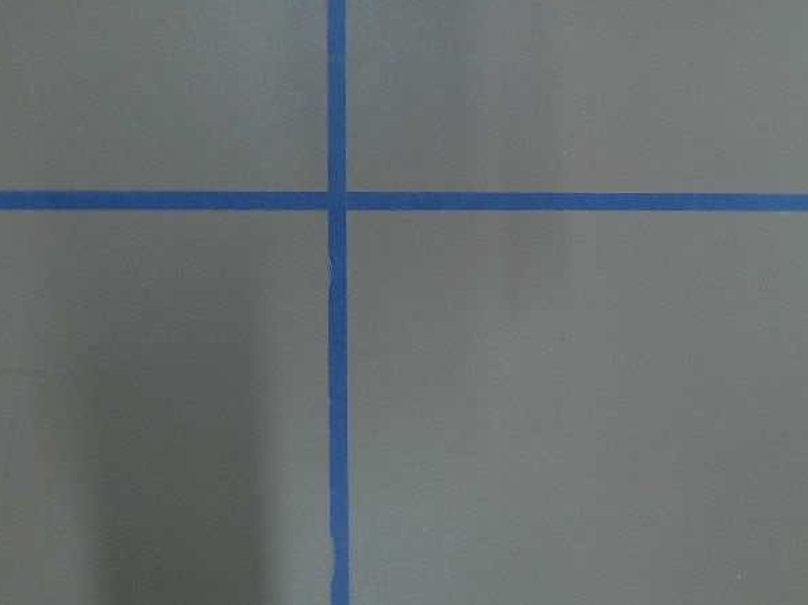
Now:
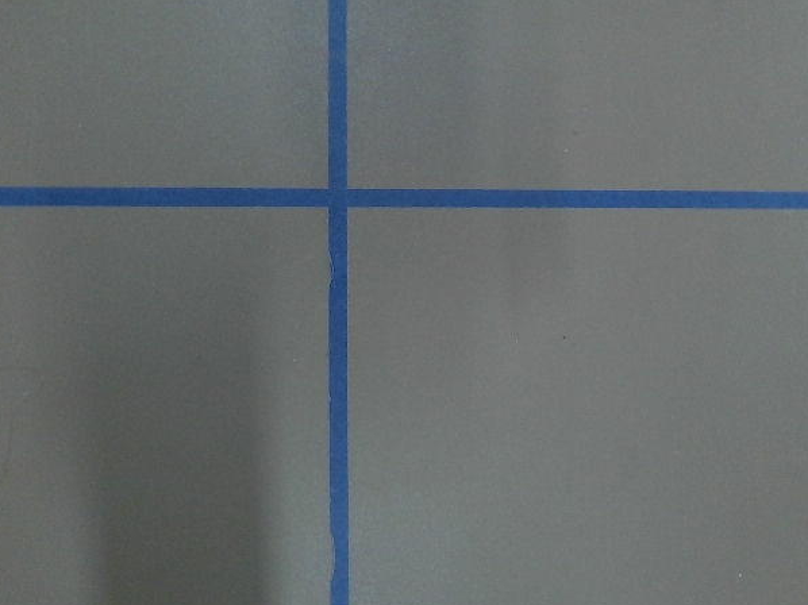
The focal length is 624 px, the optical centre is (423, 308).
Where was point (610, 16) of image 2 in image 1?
[608, 19]
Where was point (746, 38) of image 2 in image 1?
[745, 40]
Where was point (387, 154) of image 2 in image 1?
[386, 157]
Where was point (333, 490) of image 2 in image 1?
[332, 492]
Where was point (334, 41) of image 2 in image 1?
[333, 44]
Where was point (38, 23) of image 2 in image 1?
[38, 27]
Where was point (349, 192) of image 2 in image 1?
[348, 195]
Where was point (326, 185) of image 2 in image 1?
[325, 188]
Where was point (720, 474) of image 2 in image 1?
[719, 476]
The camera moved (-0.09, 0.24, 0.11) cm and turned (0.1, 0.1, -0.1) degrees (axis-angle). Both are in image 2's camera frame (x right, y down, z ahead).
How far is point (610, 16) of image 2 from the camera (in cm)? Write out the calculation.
In image 1: (608, 19)
Lens distortion: small
With the camera's turn undone = (608, 19) rotated by (-0.1, -0.1, 0.1) degrees = (607, 21)
Parallax in y = 21 - 16 = 5 px, too small to triangulate
Estimated depth ≈ 35.7 cm
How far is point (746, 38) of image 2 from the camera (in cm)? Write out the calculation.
In image 1: (745, 40)
Lens distortion: small
With the camera's turn undone = (745, 40) rotated by (-0.1, -0.1, 0.1) degrees = (744, 42)
Parallax in y = 42 - 38 = 4 px, too small to triangulate
Estimated depth ≈ 36.4 cm
